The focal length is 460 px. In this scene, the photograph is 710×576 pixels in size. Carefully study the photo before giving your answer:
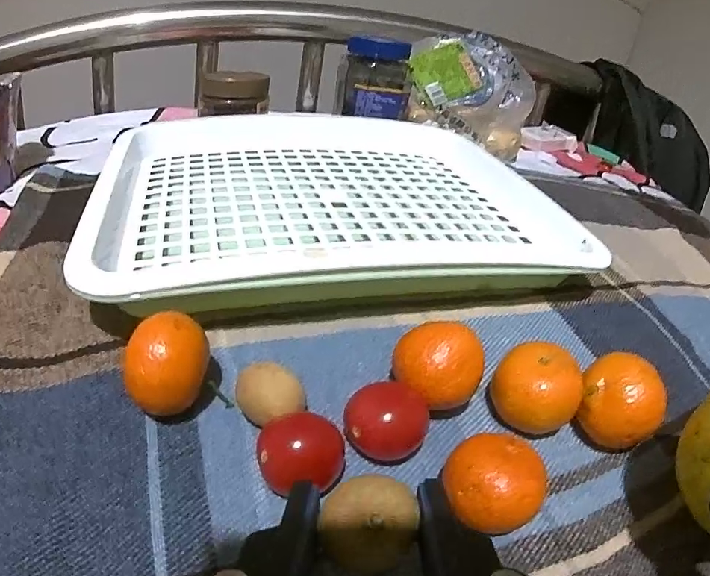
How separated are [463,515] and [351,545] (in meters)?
0.052

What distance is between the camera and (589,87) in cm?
70.8

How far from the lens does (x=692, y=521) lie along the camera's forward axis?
0.149 meters

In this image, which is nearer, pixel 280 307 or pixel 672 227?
pixel 280 307

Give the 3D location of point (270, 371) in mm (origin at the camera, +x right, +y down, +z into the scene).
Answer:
(-31, 30, 163)

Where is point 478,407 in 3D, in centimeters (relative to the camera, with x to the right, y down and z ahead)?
(5.5, 5.2, 19.2)

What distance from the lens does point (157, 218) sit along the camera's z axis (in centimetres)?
26.9

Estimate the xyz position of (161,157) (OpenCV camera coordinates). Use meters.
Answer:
(-0.163, -0.118, 0.359)

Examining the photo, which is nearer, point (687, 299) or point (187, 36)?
point (687, 299)

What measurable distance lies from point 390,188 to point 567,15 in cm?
192.4

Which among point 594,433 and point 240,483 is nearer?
point 240,483

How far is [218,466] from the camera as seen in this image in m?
0.150

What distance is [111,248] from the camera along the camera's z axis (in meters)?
0.221

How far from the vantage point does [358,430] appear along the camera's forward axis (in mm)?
153

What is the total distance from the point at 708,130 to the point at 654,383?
2.038m

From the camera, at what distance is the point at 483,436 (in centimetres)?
14.8

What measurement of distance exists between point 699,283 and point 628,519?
12.76 inches

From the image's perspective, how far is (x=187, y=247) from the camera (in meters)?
0.246

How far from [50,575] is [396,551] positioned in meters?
0.113

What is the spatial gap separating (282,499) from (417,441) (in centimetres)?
5.3

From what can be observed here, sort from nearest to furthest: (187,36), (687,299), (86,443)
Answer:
(86,443), (687,299), (187,36)

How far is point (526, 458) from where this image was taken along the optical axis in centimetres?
13.8

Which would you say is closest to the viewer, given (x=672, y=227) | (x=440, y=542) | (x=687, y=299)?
(x=440, y=542)
